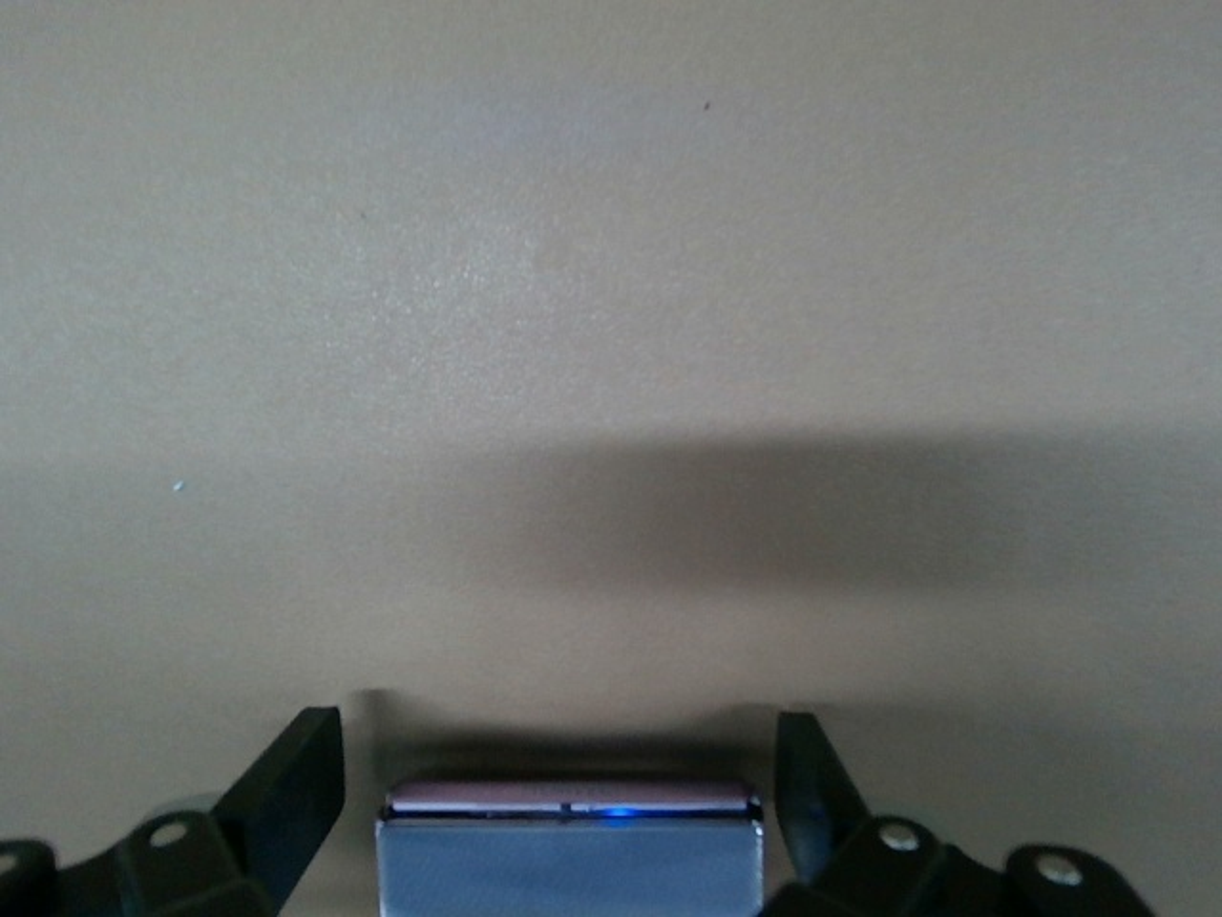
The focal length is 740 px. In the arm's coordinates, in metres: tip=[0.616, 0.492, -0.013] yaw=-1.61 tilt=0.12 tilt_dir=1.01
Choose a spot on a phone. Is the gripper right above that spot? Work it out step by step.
Phone: pixel (566, 841)
Going straight down, the gripper lands at: (567, 730)
Error right in the picture ≈ 0.003 m
Error up in the picture ≈ -0.010 m
Picture right, in the arm's axes = (cos(yaw), sin(yaw)) = (cos(-1.61), sin(-1.61)) = (-0.039, -0.999)
Picture up, in the arm's axes = (-sin(yaw), cos(yaw)) = (0.999, -0.039)
Move = error right · picture right + error up · picture up = 0.003 · (-0.039, -0.999) + (-0.010) · (0.999, -0.039) = (-0.010, -0.003) m
Goal = tip + move = (0.616, 0.492) + (-0.010, -0.003) = (0.606, 0.489) m
Distance to move = √((-0.010)² + (-0.003)²) = 0.010 m
Lined up (within 0.02 m)? 0.010 < 0.02, so yes
